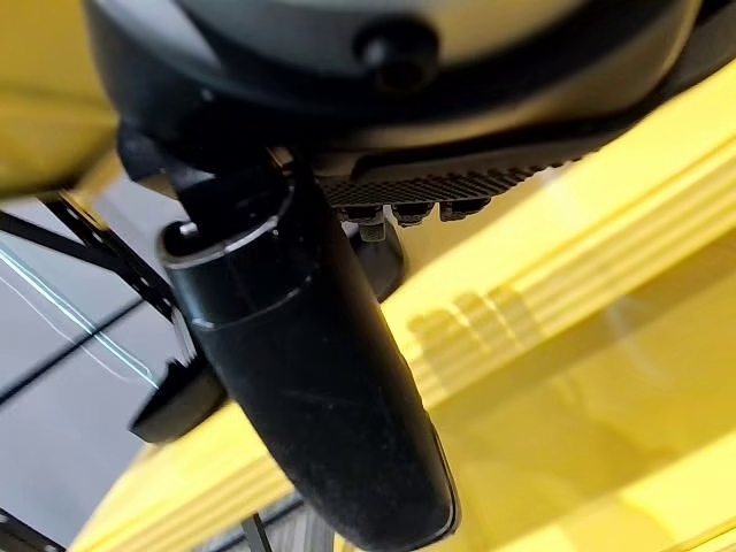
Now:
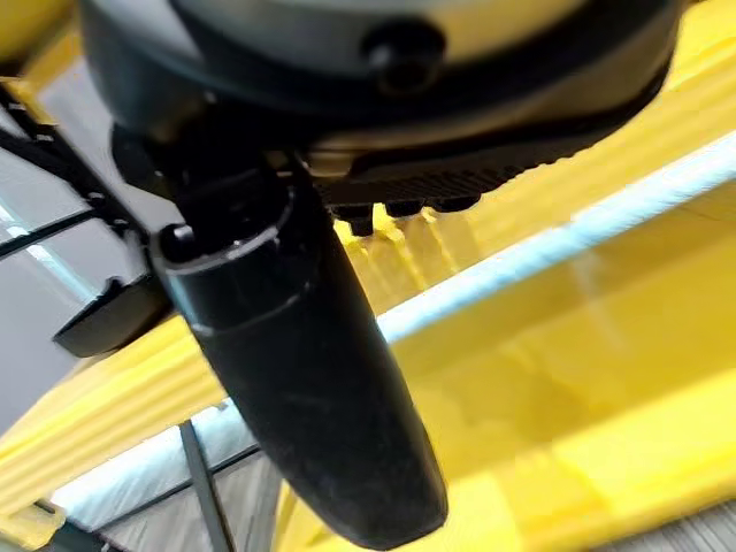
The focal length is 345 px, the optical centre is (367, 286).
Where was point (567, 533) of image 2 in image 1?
out of view
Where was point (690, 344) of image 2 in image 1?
out of view
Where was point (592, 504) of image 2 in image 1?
out of view
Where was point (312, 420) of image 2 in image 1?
on the gripper
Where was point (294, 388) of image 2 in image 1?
on the gripper
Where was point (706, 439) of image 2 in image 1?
out of view
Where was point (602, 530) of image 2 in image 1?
out of view
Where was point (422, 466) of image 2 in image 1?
on the gripper
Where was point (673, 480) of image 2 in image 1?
out of view
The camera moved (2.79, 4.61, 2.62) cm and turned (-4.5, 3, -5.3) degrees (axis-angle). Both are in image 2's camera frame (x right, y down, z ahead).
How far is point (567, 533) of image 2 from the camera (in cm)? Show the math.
Same point in image 1: out of view, so can't triangulate
Estimated depth ≈ 32.4 cm
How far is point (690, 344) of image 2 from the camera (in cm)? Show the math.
Same point in image 1: out of view, so can't triangulate
Estimated depth ≈ 38.8 cm
